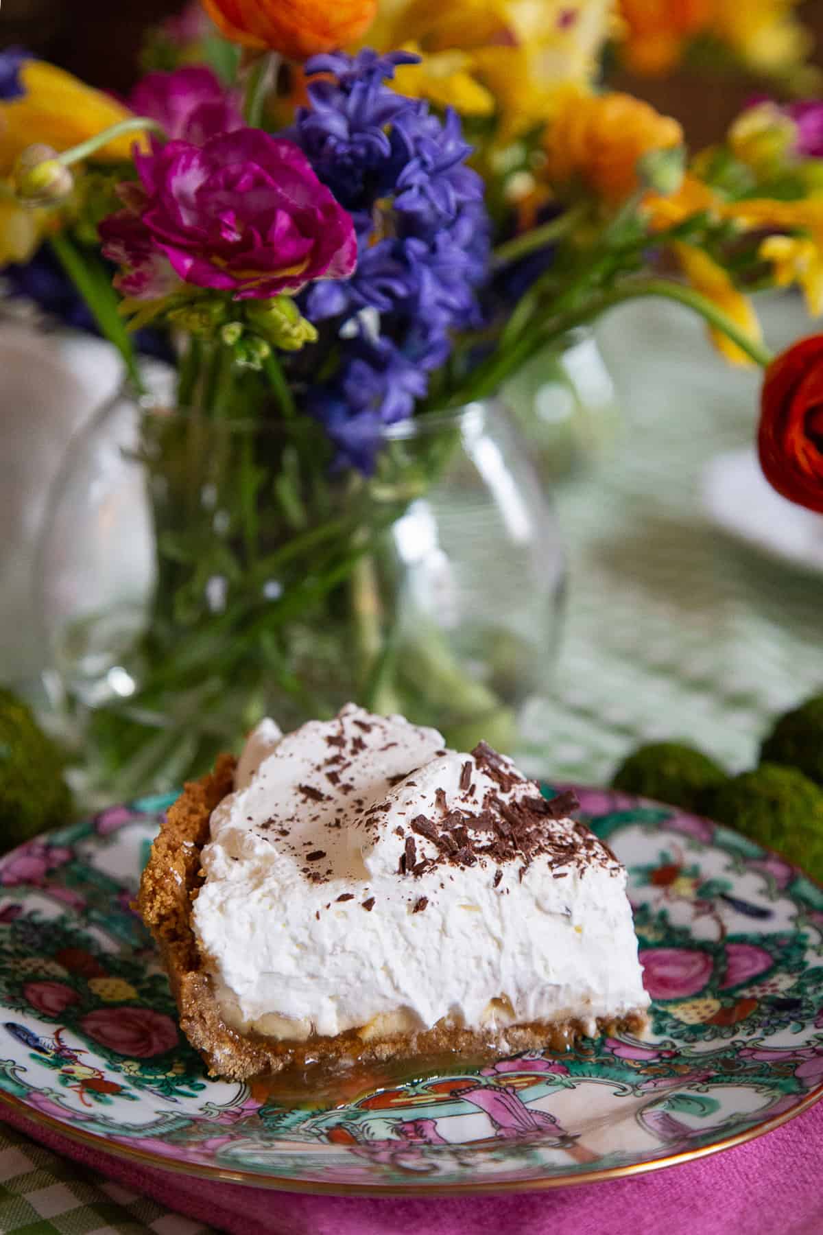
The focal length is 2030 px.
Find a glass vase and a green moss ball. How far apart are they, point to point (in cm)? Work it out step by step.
Glass vase: pixel (287, 586), depth ~ 60.7 cm
Green moss ball: pixel (670, 774), depth ~ 61.0 cm
Difference across the image ~ 12.8 cm
Depth difference = 61.0 - 60.7 = 0.3 cm
Straight-line distance = sqrt(difference across the image**2 + depth difference**2) = sqrt(12.8**2 + 0.3**2) = 12.8 cm
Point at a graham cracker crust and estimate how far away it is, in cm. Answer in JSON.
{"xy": [282, 1055], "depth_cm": 49.0}
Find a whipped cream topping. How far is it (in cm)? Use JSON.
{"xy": [404, 889], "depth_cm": 48.3}
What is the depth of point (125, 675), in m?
0.64
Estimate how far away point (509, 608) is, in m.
0.65
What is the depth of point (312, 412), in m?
0.59
